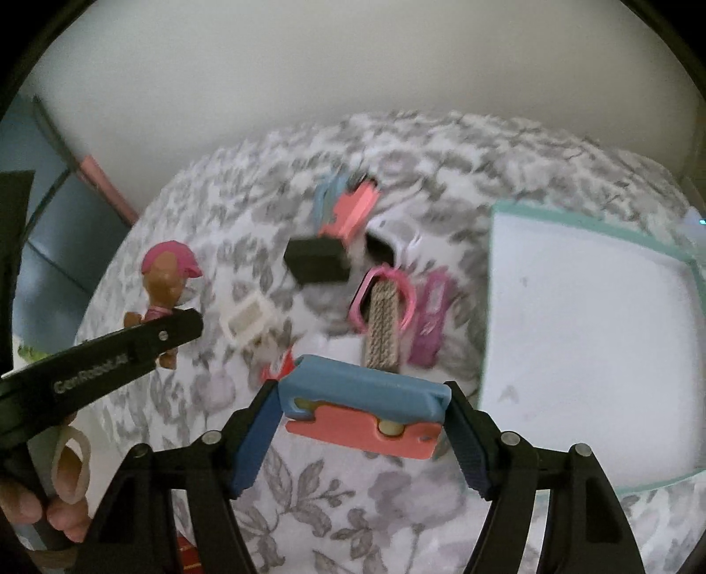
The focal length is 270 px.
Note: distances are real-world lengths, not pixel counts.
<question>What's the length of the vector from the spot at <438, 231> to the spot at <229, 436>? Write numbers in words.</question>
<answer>two hundred forty-three millimetres</answer>
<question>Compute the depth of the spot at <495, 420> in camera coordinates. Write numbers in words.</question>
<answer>one hundred fifty-nine millimetres</answer>
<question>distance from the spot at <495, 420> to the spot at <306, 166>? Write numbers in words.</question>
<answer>four hundred twelve millimetres</answer>
